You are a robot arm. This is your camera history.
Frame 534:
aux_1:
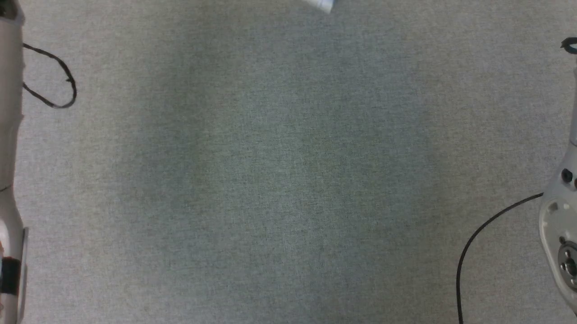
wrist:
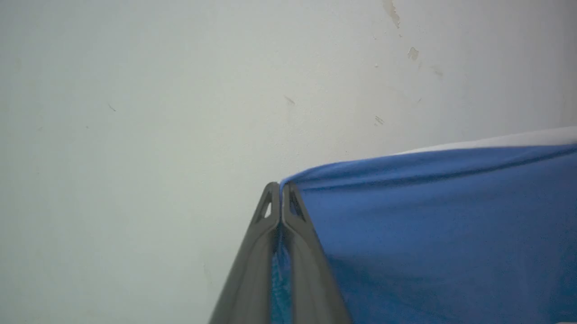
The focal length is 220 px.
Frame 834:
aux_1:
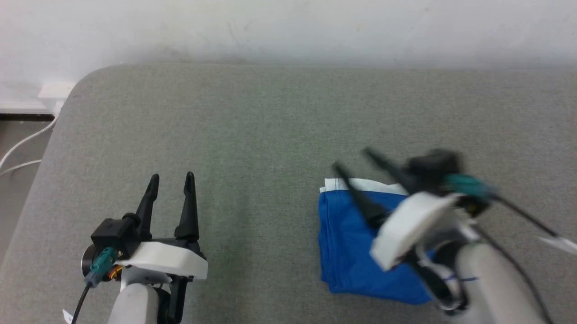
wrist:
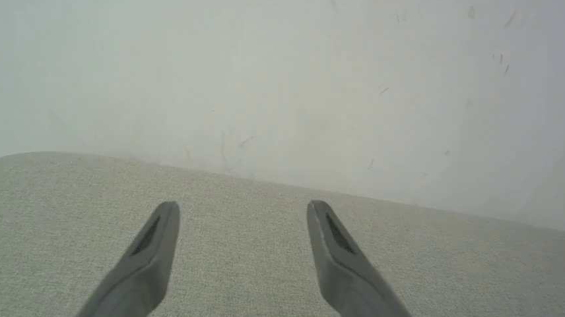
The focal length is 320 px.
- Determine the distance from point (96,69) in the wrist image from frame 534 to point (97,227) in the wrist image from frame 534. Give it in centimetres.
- approximately 20.6 centimeters
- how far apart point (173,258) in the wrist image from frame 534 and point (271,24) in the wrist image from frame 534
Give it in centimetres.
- approximately 37.7 centimeters
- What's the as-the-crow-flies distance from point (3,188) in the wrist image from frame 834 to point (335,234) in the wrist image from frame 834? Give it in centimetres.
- approximately 37.4 centimeters
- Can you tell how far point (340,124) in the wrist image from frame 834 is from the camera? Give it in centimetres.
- approximately 56.2 centimeters
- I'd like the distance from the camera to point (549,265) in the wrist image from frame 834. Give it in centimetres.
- approximately 38.0 centimeters
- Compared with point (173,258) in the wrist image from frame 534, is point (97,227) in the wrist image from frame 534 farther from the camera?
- no
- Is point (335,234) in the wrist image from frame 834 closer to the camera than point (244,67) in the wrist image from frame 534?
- yes
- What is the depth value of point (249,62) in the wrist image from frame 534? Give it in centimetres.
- approximately 33.4 centimeters
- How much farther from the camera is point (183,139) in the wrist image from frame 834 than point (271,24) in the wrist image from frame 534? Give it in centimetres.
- 22.0 centimeters
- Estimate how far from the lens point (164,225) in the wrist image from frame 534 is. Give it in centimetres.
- approximately 30.7 centimeters
